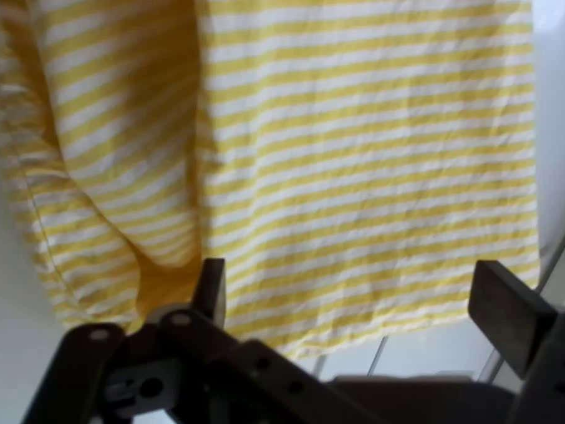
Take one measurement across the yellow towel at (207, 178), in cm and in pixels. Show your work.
Real size ~ 20.8 cm
Endpoints: (3, 178), (534, 178)
Size in the image = 534 - 3 = 531 px
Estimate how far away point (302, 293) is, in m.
0.184
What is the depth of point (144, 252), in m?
0.185
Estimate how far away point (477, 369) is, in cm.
30.9
